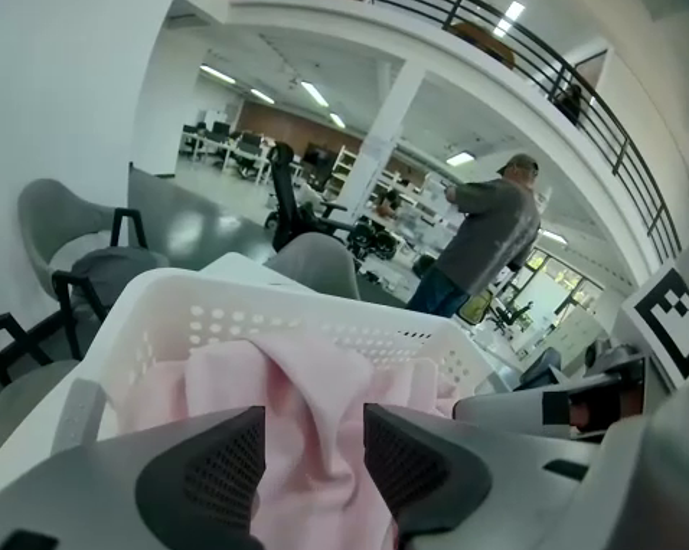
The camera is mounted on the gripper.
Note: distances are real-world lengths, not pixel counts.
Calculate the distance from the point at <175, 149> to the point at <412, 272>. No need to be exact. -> I'd say 4.76 m.
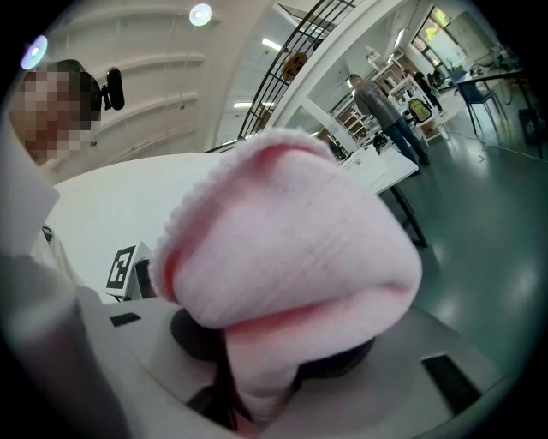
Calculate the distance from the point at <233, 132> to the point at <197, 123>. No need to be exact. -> I'd say 2.47 m.
